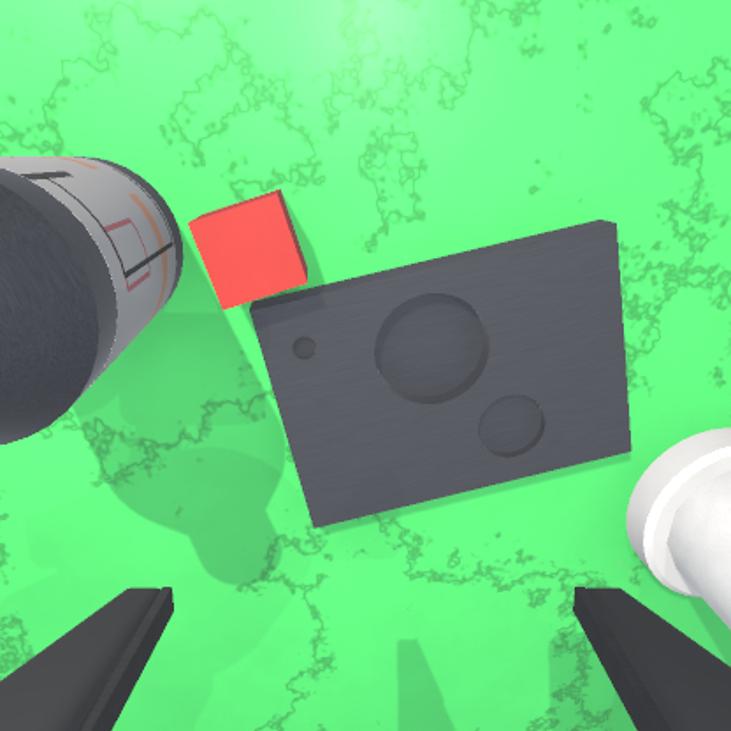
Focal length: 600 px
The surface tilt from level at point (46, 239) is 55 degrees.
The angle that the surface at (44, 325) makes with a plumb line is 35 degrees.
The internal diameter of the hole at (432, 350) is 5.0 centimetres.
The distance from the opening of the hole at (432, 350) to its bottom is 0.9 centimetres.
